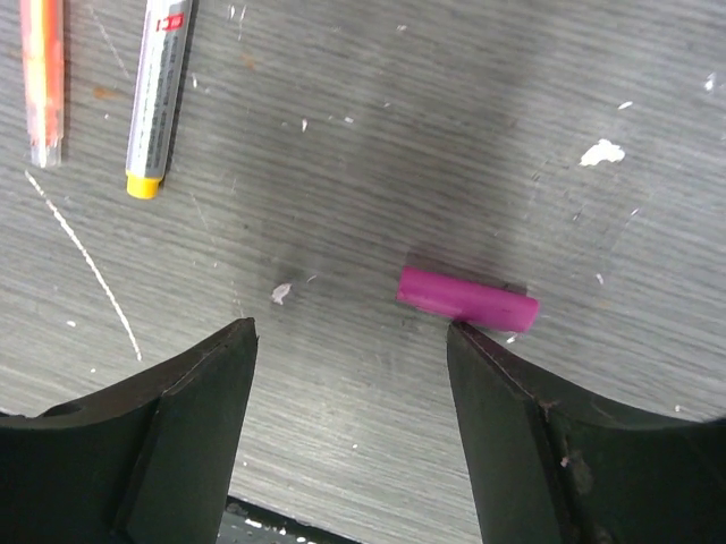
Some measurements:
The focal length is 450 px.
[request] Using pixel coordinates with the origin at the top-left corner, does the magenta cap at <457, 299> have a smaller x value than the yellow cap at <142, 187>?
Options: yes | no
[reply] no
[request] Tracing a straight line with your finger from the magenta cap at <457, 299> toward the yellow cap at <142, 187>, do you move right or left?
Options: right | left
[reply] left
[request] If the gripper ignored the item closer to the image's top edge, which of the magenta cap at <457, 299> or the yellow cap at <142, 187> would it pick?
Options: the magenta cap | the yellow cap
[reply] the magenta cap
